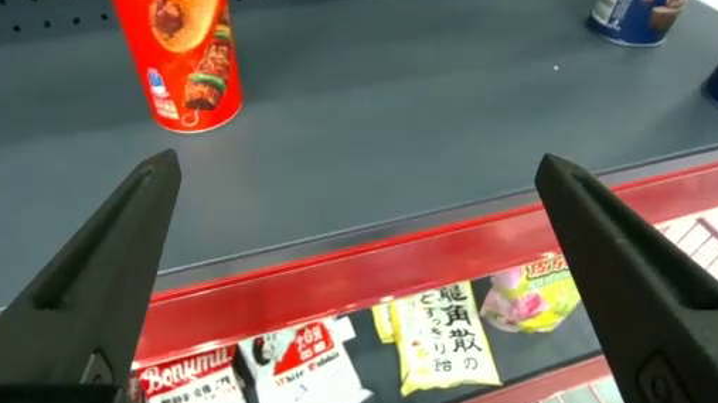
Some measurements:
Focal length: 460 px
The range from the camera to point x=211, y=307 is 241 mm.
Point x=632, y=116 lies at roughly 345 mm from the camera.
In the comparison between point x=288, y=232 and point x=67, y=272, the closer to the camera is point x=67, y=272.
